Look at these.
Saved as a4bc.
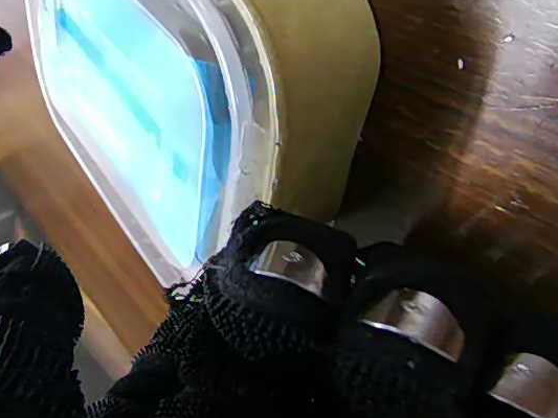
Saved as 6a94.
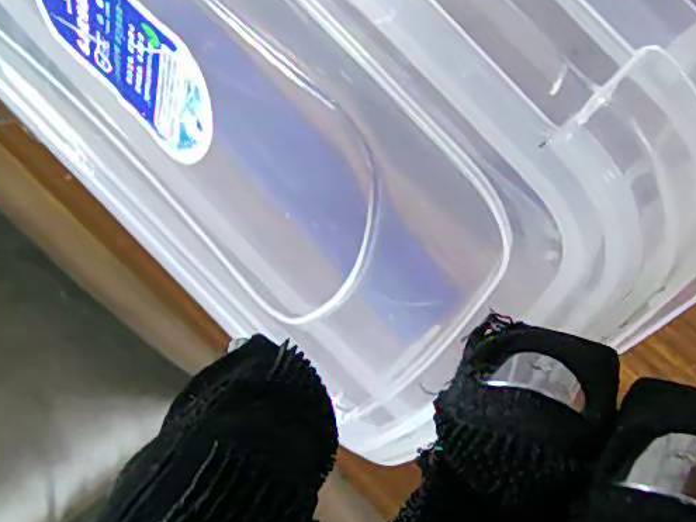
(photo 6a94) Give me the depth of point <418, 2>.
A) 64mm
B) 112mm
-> B
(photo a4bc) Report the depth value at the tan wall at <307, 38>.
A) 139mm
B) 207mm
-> A
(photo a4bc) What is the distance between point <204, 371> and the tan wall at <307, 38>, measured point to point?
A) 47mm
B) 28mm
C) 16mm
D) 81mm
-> D
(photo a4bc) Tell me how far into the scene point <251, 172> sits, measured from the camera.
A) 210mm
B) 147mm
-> B
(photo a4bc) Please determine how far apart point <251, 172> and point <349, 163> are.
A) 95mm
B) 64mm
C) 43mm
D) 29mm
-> C
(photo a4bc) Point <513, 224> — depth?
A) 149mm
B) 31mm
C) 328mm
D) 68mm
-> A
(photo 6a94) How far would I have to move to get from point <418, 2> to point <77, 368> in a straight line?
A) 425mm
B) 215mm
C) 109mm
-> A
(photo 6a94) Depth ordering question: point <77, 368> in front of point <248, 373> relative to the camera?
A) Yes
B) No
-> B
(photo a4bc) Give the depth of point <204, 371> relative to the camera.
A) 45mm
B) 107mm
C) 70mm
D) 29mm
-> B
